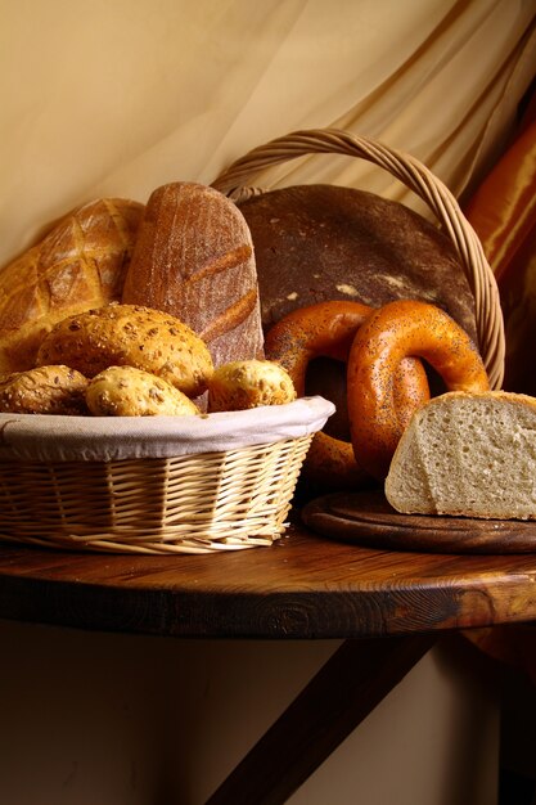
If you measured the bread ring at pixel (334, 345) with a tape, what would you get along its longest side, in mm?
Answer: 148mm
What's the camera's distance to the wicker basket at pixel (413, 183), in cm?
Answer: 118.2cm
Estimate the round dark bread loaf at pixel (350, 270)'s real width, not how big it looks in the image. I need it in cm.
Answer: 21.0cm
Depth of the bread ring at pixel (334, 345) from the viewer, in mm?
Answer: 1131mm
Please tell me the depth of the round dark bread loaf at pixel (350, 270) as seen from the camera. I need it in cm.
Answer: 120.4cm
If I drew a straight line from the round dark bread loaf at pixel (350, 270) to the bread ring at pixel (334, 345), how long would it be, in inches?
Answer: 4.0in
